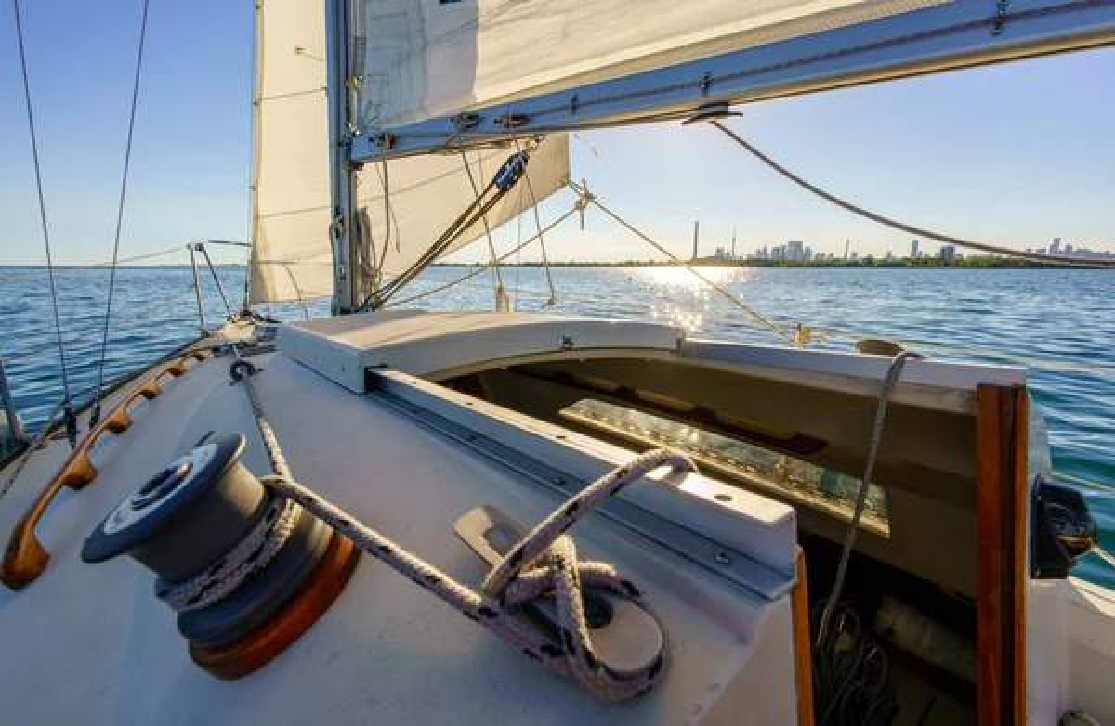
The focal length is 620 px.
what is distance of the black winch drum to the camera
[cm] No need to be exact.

38 cm

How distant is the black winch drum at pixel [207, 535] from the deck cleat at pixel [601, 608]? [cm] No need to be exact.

25 cm

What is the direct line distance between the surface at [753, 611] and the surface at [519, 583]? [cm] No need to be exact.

14 cm

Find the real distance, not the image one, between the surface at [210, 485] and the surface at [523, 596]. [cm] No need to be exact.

20 cm

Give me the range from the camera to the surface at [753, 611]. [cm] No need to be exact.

36 cm

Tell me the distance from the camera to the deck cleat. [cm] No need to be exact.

36 cm

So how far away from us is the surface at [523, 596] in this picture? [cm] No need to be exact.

35 cm

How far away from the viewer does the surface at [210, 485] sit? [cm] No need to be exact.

38 cm

